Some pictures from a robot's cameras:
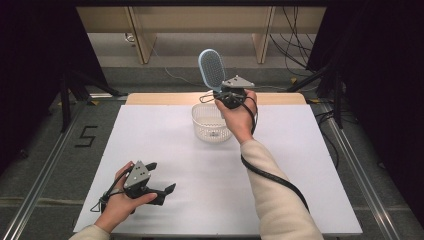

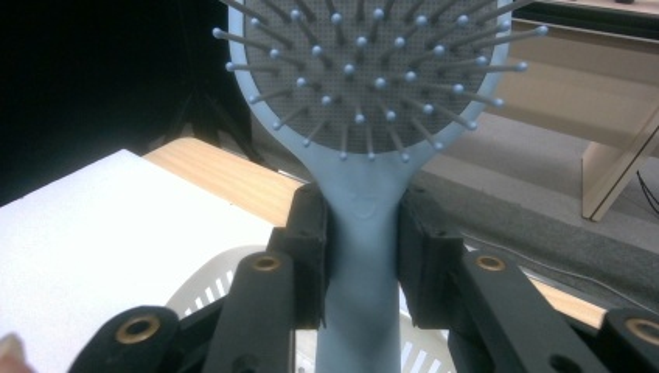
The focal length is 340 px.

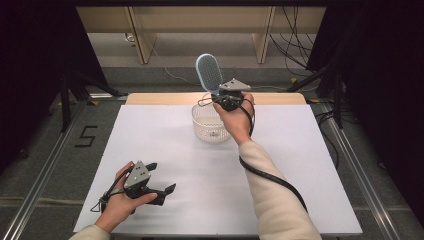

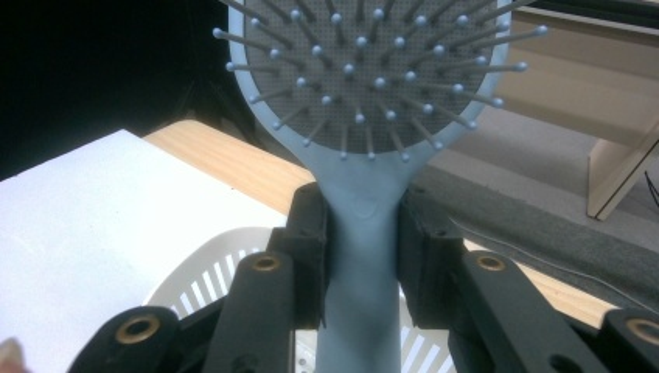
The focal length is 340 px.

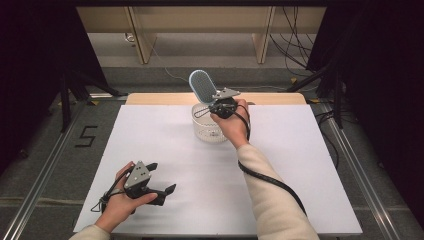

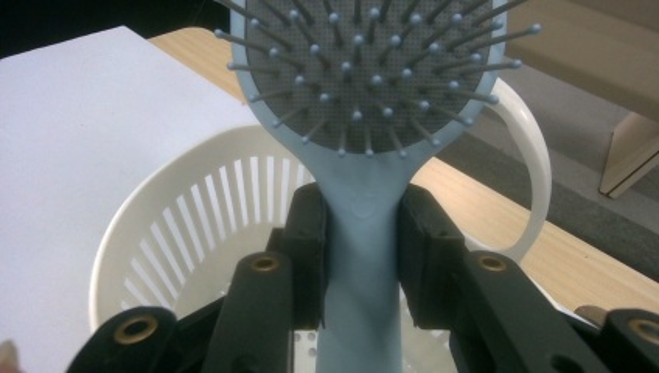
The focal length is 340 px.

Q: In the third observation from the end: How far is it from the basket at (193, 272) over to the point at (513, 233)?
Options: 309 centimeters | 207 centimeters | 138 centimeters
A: 138 centimeters
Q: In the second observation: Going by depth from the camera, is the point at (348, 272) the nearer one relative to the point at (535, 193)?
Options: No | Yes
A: Yes
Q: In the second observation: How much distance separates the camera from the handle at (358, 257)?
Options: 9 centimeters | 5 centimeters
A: 9 centimeters
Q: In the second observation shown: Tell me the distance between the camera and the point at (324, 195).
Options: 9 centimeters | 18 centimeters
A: 9 centimeters
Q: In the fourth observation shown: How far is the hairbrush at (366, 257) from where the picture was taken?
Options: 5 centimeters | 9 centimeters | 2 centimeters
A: 9 centimeters
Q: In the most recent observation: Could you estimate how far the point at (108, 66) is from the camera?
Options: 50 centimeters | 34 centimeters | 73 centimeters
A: 34 centimeters
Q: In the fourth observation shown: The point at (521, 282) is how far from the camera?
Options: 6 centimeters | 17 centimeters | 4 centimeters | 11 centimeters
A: 6 centimeters
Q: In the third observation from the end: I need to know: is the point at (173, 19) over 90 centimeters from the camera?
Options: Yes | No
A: Yes
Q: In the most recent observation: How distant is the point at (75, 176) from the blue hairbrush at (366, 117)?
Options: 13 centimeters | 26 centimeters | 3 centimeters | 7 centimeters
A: 26 centimeters
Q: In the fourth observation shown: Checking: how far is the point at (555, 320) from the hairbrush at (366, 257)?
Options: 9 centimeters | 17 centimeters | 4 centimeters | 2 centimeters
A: 4 centimeters
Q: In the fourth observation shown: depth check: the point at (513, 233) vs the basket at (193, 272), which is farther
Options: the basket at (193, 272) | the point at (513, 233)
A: the point at (513, 233)
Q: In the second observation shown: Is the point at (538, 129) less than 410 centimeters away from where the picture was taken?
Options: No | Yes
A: Yes
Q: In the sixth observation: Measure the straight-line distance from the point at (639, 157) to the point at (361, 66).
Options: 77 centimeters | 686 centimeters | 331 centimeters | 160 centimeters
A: 160 centimeters
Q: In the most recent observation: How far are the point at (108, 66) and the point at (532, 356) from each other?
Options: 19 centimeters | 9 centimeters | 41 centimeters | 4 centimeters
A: 41 centimeters
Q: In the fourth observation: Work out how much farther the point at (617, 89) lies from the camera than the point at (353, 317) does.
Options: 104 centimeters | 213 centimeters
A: 104 centimeters
